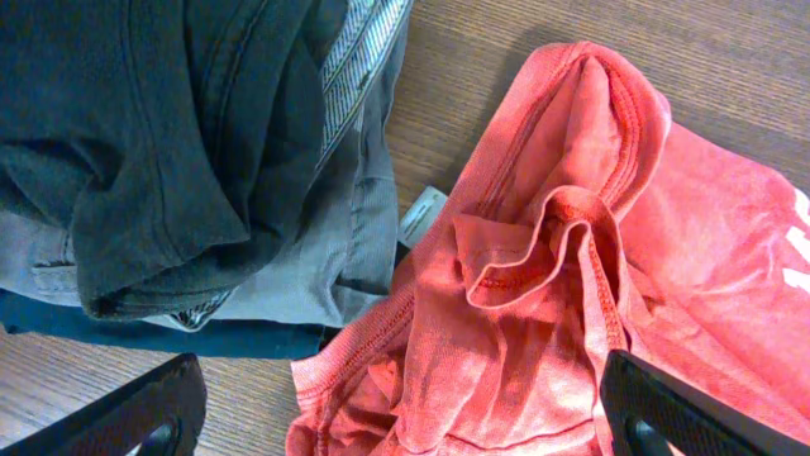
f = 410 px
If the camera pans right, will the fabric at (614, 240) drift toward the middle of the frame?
yes
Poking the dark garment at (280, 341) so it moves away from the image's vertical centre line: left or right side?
right
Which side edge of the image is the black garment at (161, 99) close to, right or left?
left
